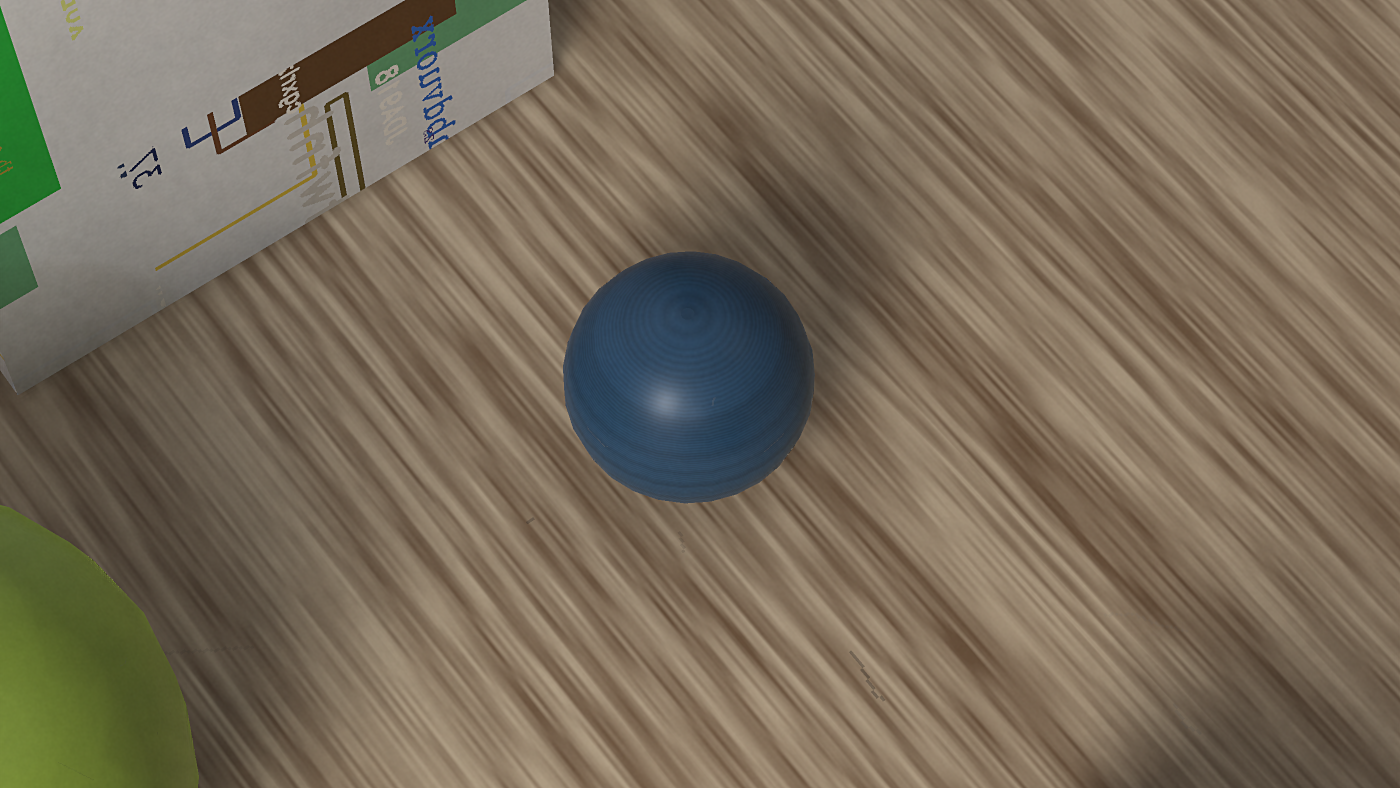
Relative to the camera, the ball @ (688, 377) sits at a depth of 414mm.
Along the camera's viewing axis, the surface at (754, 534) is 438mm out.
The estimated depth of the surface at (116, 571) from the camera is 436mm.
